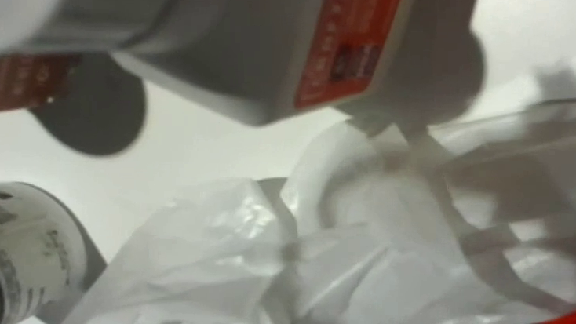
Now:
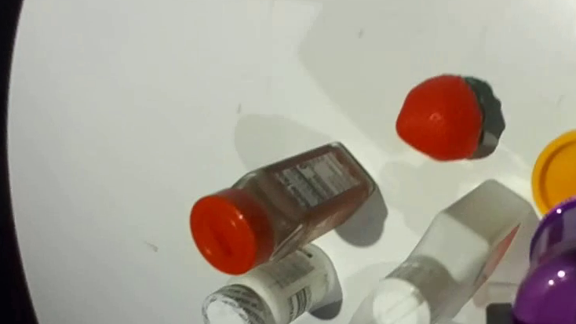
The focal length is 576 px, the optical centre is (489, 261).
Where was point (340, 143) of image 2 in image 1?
out of view
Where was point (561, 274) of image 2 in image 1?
moved
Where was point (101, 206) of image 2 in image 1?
out of view
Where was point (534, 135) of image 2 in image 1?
out of view
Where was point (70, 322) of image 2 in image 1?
out of view
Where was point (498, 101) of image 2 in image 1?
out of view
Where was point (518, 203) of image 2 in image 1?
out of view
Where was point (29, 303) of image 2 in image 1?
out of view
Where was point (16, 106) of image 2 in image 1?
out of view
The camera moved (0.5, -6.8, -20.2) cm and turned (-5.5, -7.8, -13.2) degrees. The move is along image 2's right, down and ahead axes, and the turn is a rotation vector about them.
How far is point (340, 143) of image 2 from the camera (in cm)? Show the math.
Same point in image 1: out of view, so can't triangulate
Depth by eye ≈ 37.6 cm
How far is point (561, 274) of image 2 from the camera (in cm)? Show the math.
Same point in image 1: it moved, so can't triangulate
Depth by eye ≈ 14.9 cm
